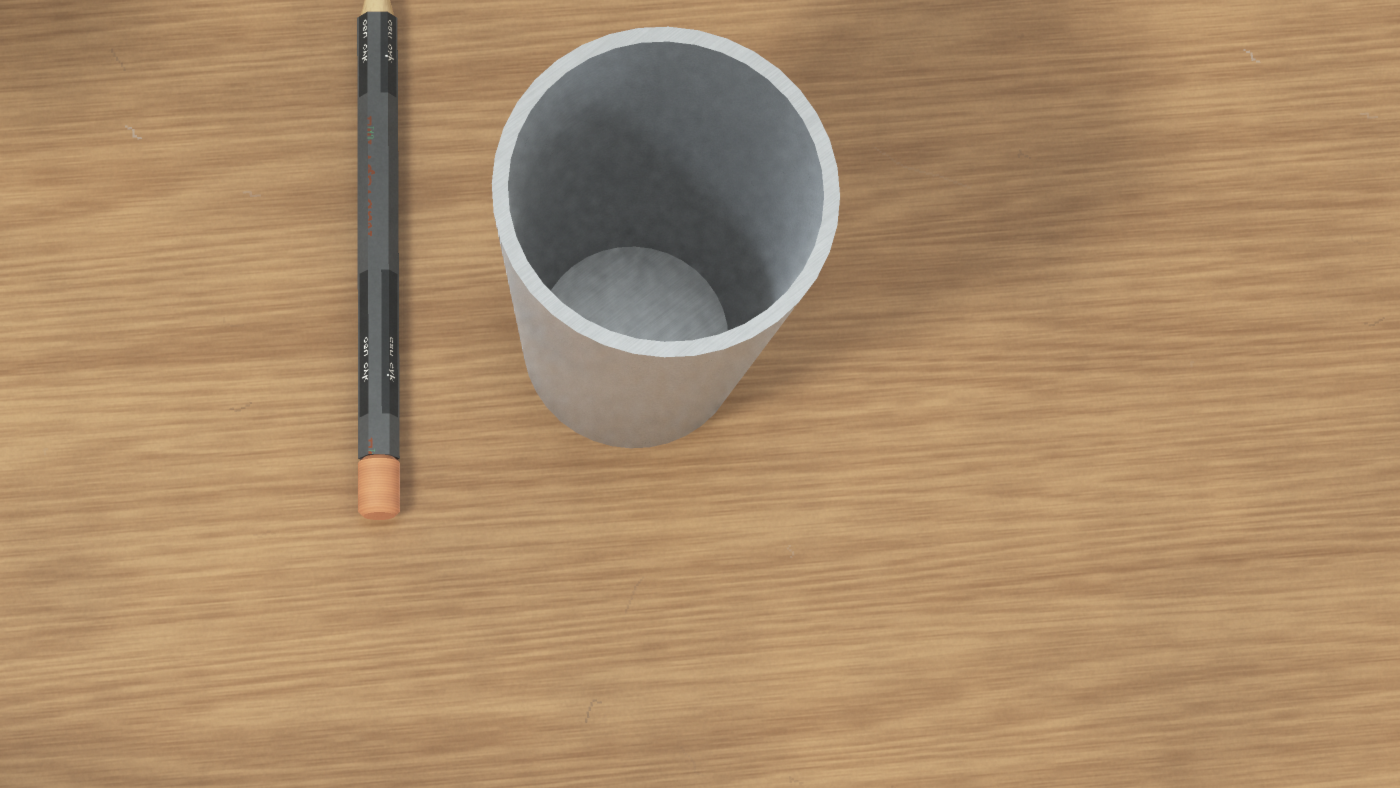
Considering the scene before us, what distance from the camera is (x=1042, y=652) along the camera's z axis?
889mm

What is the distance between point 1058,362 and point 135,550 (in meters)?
0.196

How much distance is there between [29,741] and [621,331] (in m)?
0.148

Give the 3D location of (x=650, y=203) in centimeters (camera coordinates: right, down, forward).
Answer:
(-1.0, -3.9, 88.2)

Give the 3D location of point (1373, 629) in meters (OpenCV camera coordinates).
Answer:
(0.140, 0.049, 0.896)

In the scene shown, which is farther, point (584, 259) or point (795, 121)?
point (584, 259)

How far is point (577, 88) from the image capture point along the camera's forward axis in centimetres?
82.1

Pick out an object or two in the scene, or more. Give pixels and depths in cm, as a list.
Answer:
- cup (658, 226): 89.2 cm

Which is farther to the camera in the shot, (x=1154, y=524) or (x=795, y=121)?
(x=1154, y=524)

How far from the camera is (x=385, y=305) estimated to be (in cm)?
89.0

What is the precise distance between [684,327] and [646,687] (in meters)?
0.076

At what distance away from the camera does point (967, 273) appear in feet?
2.988

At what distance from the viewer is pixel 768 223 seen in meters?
0.853

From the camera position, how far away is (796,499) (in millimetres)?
894

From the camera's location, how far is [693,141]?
852mm

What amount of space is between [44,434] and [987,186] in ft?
0.673

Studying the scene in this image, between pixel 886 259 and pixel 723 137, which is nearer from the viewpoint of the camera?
pixel 723 137

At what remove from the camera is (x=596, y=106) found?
0.834 m
